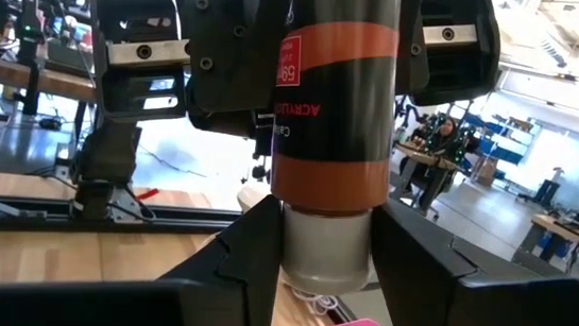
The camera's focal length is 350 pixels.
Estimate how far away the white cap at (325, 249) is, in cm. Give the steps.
True size ≈ 2.3 cm
Edge pixels: (284, 248), (369, 252)
Size in pixels = √((369 - 284)² + (252 - 248)²) = 85 px
Depth = focal length × true size / size in pixels = 350 × 2.3 / 85 = 9.5 cm
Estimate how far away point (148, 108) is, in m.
0.154
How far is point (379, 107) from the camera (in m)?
0.085
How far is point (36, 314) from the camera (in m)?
0.034
